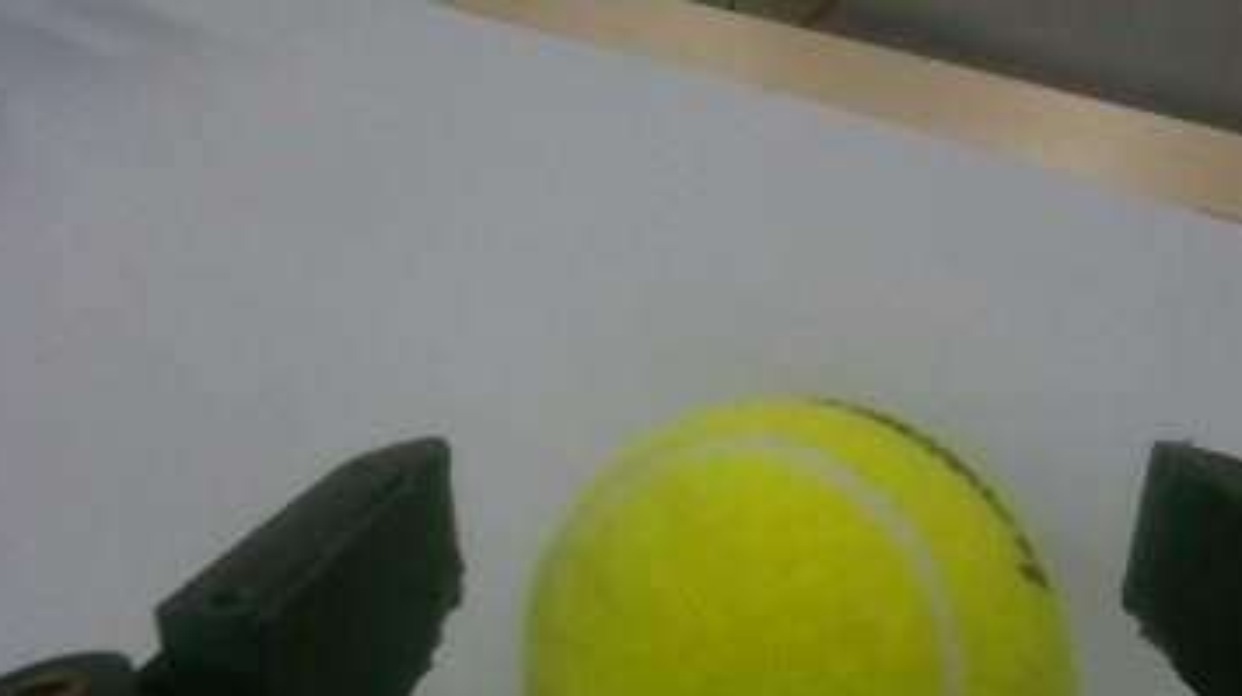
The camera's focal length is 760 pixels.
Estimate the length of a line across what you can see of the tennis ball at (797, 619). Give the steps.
Real span ≈ 5.6 cm
Endpoints: (530, 619), (1061, 619)
Span in the image = 1061 - 530 = 531 px
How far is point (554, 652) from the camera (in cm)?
8.1
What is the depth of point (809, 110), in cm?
25.7
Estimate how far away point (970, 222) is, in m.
0.216
